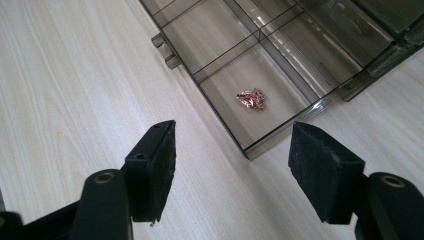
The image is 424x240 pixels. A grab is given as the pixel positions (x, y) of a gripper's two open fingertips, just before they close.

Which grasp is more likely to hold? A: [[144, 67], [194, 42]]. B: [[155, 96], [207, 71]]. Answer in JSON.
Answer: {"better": "A", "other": "misses"}

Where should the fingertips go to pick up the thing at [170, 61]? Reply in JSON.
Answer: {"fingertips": [[154, 67], [187, 46]]}

